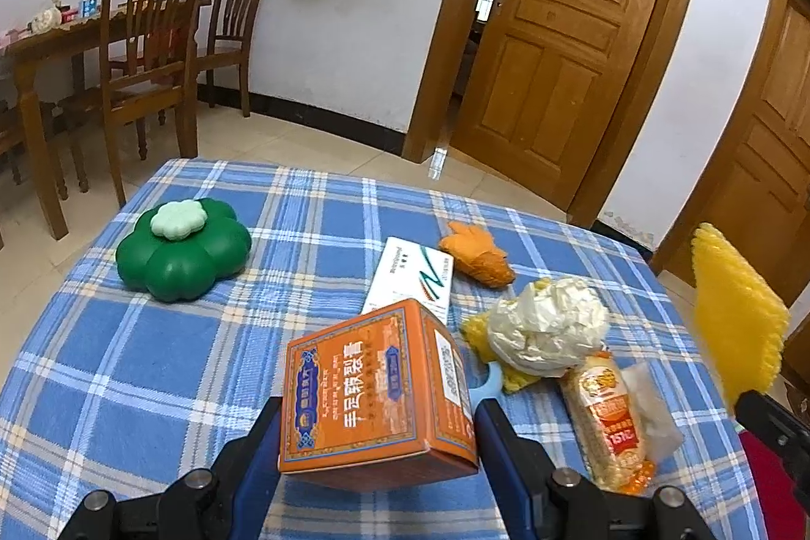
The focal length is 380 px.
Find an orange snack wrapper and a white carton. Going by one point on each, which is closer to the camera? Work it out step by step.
Orange snack wrapper: at (594, 390), depth ≈ 19.7 cm
White carton: at (417, 271), depth ≈ 24.6 cm
Compare the depths: 19.7 < 24.6
Closer: orange snack wrapper
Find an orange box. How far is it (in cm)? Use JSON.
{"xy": [377, 401], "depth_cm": 9.6}
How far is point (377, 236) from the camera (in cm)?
29.7
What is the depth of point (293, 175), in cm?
34.5
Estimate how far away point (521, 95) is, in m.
1.627
